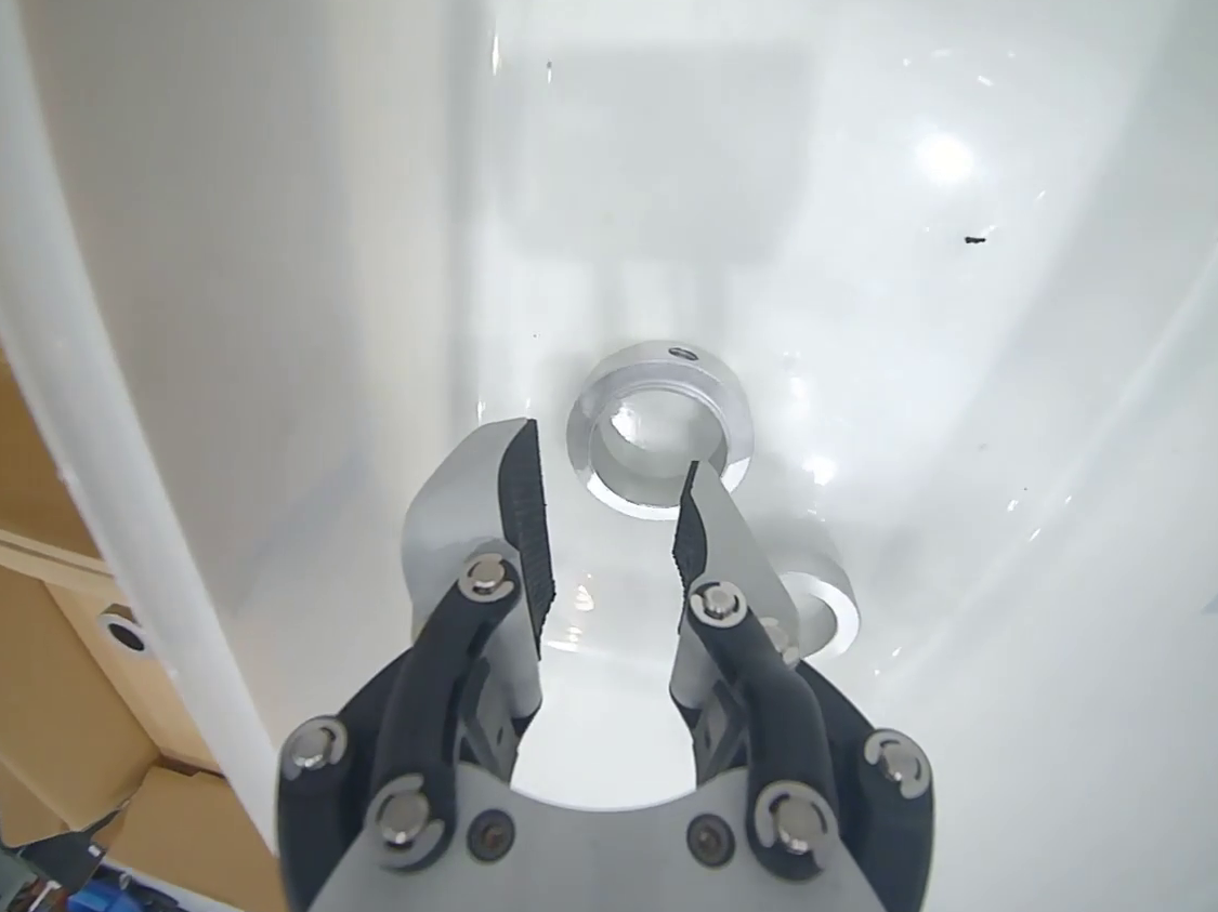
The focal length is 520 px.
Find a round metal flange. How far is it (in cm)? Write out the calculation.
Location: (604, 435)
Edge pixels: (575, 469), (741, 389)
Apparent span = √((741 − 575)² + (469 − 389)²) = 184 px
Real span ≈ 4.9 cm
Depth = focal length × real span / apparent span = 520 × 4.9 / 184 = 13.8 cm
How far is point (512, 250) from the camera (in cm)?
12.9
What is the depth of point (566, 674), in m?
0.220
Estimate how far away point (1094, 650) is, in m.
0.173
